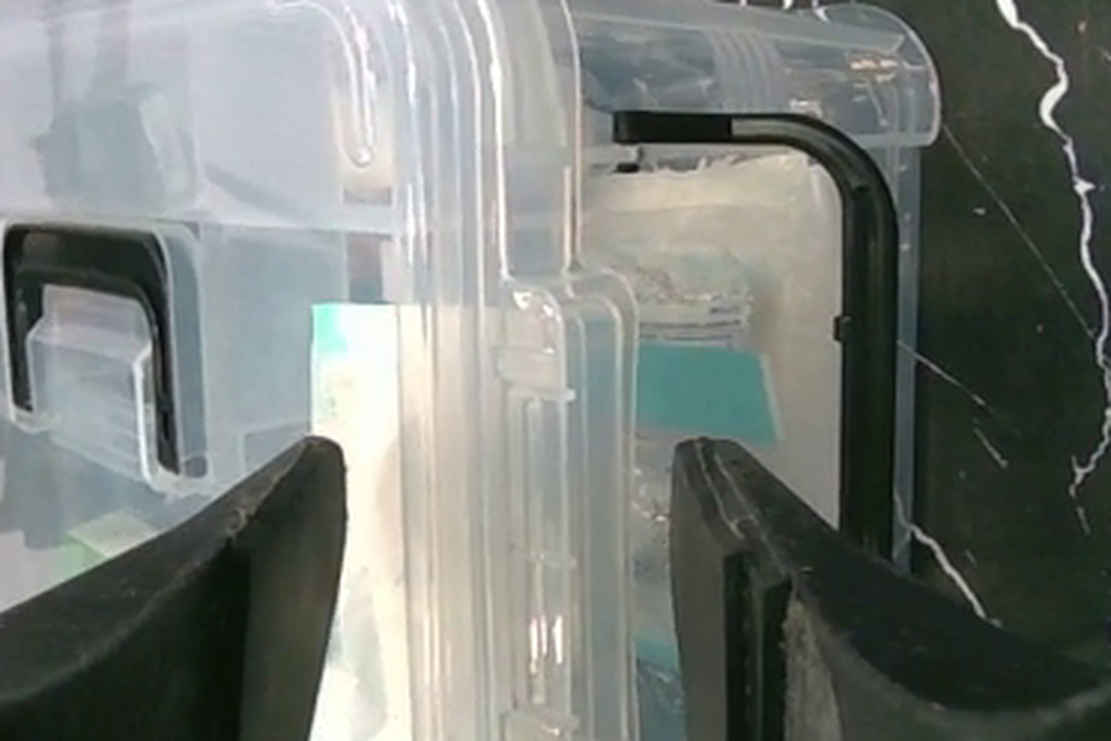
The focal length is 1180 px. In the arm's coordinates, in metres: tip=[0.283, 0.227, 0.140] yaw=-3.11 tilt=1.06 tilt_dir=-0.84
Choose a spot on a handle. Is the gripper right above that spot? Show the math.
Handle: at (94, 258)
Spot straight below the gripper: (505, 460)
Error right in the picture ≈ -0.098 m
Error up in the picture ≈ 0.019 m
Picture right, in the arm's axes = (cos(yaw), sin(yaw)) = (cos(-3.11), sin(-3.11)) = (-1.000, -0.032)
Picture up, in the arm's axes = (-sin(yaw), cos(yaw)) = (0.032, -1.000)
Move = error right × picture right + error up × picture up = -0.098 × (-1.000, -0.032) + 0.019 × (0.032, -1.000) = (0.099, -0.016) m
Target = tip + move = (0.283, 0.227) + (0.099, -0.016) = (0.382, 0.211) m
Length of the move = √(0.099² + (-0.016)²) = 0.100 m
Lined up (within 0.02 m)? 0.100 ≥ 0.02, so no
